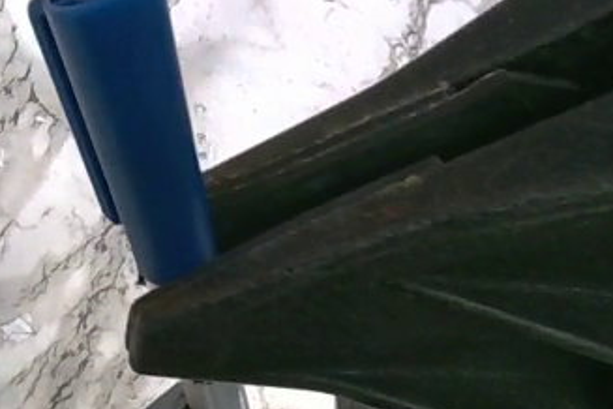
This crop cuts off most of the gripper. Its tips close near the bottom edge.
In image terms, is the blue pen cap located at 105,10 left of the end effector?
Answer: Yes
